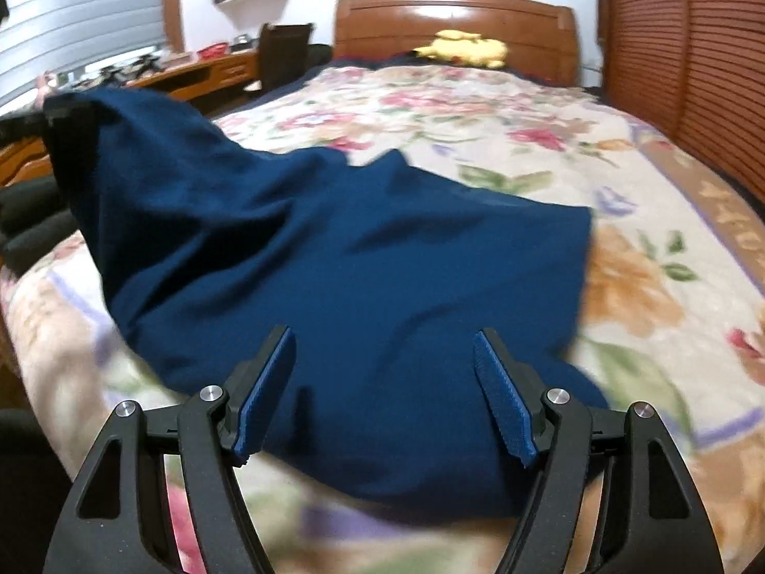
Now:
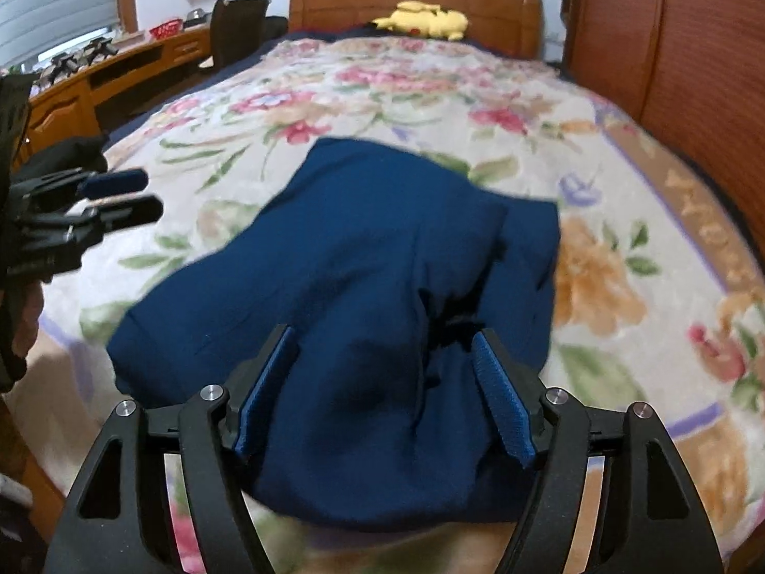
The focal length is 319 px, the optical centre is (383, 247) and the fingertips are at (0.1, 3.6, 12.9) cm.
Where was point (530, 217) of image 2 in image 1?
[561, 222]
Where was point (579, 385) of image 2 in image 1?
[617, 384]
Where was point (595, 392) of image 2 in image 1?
[632, 392]
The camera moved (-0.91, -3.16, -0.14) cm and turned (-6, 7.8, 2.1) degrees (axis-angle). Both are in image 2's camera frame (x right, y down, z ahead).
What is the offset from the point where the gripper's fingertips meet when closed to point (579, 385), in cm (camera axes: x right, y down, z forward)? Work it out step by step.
Match in image 1: (617, 384)
Lens distortion: significant, but it mostly cancels in the depth
With the camera's turn undone = (617, 384) rotated by (6, -7.8, -2.1) degrees = (553, 330)
Shift in y = 330 - 385 = -55 px
Pixels from centre = 330 - 247 = 83 px
Depth = (focal length × move down - pixels from centre × move ahead) / shift = (319 × (-3.16) - 83 × (-0.14)) / (-55) = (-1008.04 - (-11.62)) / (-55) = -996.42 / (-55) = 18.1 cm
Right of the camera ≈ 14.1 cm
Down from the camera ≈ 9.9 cm
Offset = (right, down, depth) - fingertips = (14.1, 9.9, 18.1) - (0.1, 3.6, 12.9) = (14.0, 6.3, 5.2) cm
If I closed now, would that point be between the fingertips? no
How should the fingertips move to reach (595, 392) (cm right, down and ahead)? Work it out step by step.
Match in image 1: (632, 392)
Lens distortion: significant, but it mostly cancels in the depth
With the camera's turn undone = (632, 392) rotated by (6, -7.8, -2.1) degrees = (565, 336)
Shift in y = 336 - 392 = -56 px
Pixels from centre = 336 - 247 = 89 px
Depth = (focal length × move down - pixels from centre × move ahead) / shift = (319 × (-3.16) - 89 × (-0.14)) / (-56) = (-1008.04 - (-12.46)) / (-56) = -995.58 / (-56) = 17.8 cm
Right of the camera ≈ 15.6 cm
Down from the camera ≈ 10.7 cm
Offset = (right, down, depth) - fingertips = (15.6, 10.7, 17.8) - (0.1, 3.6, 12.9) = (15.5, 7.1, 4.9) cm
If I closed now, would that point be between the fingertips? no
